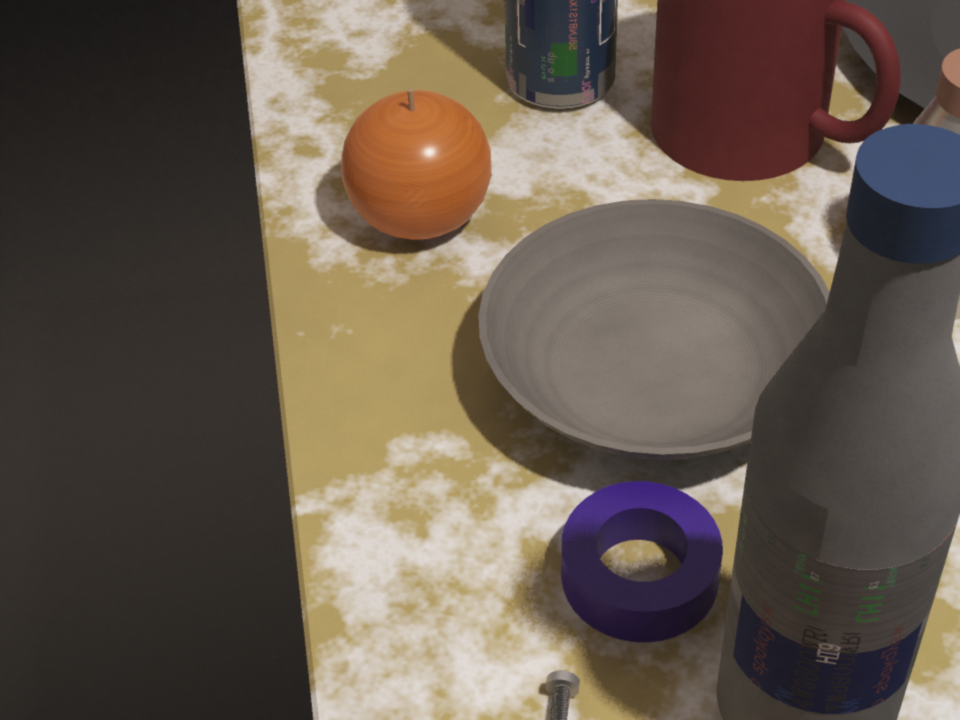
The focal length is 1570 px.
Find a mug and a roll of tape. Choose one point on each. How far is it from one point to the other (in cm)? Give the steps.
Mug: pixel (759, 83), depth ≈ 67.1 cm
Roll of tape: pixel (632, 599), depth ≈ 53.4 cm
Difference in the image plane ≈ 21.1 cm
Depth difference = 67.1 − 53.4 = 13.7 cm
Total distance = √(difference in the image plane² + depth difference²) = √(21.1² + 13.7²) = 25.2 cm
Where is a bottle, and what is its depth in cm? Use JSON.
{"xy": [856, 458], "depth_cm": 40.0}
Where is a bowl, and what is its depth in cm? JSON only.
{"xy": [648, 324], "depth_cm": 64.5}
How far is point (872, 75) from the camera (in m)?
0.76
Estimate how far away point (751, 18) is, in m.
0.65
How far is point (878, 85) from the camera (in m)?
0.66
